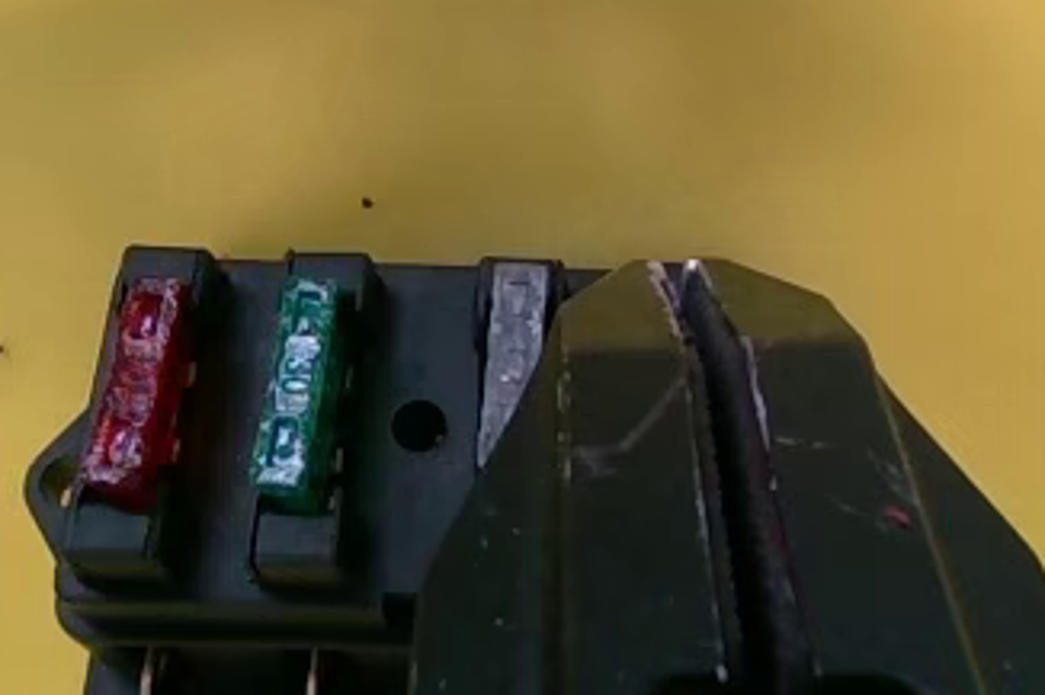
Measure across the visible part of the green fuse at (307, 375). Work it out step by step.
True size ≈ 2.2 cm
Opposite edges: (285, 511), (323, 283)
Size in pixels = √((323 − 285)² + (511 − 283)²) = 231 px
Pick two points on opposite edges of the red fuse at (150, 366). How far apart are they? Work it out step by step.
True size ≈ 2.2 cm
Opposite edges: (118, 503), (171, 278)
Size in pixels = √((171 − 118)² + (503 − 278)²) = 231 px
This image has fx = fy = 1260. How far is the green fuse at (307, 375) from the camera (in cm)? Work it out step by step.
Distance = focal length × true size ÷ size in pixels = 1260 × 2.2 ÷ 231 = 12.0 cm
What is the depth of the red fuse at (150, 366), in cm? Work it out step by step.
Distance = focal length × true size ÷ size in pixels = 1260 × 2.2 ÷ 231 = 12.0 cm
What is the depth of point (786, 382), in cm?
7.4
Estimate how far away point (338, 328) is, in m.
0.12
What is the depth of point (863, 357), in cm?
7.8
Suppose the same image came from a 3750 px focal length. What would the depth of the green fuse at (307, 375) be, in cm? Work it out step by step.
Distance = focal length × true size ÷ size in pixels = 3750 × 2.2 ÷ 231 = 35.7 cm
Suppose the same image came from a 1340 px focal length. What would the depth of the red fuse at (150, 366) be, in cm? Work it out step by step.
Distance = focal length × true size ÷ size in pixels = 1340 × 2.2 ÷ 231 = 12.8 cm
